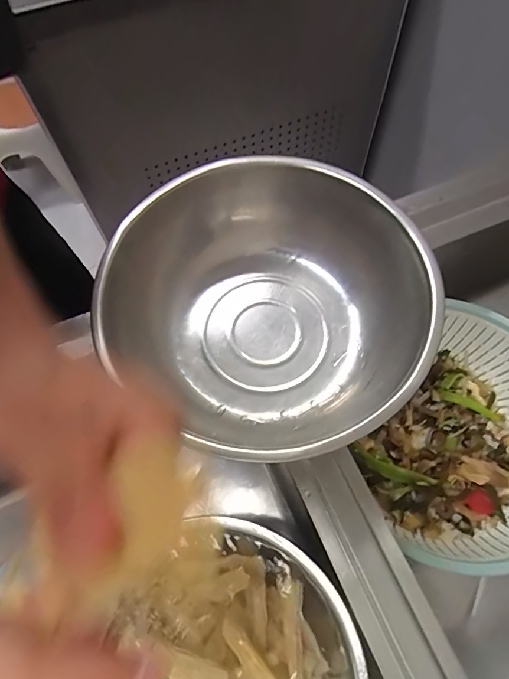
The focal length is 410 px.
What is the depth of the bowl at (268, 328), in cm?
34.2
